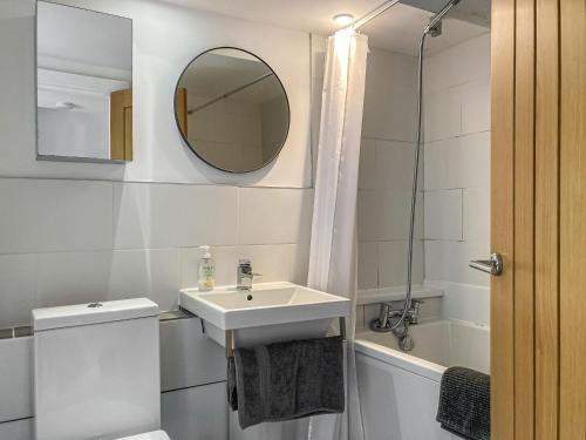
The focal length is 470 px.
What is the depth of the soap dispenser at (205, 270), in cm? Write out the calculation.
Edges: (206, 245), (206, 290)
True size ≈ 19.5 cm
Size in the image = 290 − 245 = 45 px
Depth = focal length × true size ÷ size in the image = 470 × 19.5 ÷ 45 = 203.7 cm
